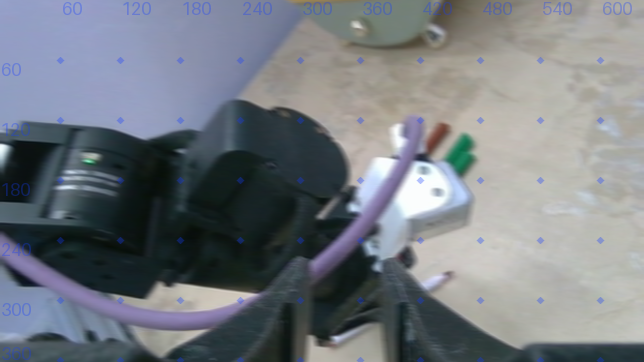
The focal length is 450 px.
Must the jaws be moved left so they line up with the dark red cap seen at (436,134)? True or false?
false

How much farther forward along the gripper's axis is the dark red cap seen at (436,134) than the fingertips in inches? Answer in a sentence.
Along where the gripper points, the separation between its tips and the dark red cap seen at (436,134) is 11.1 inches.

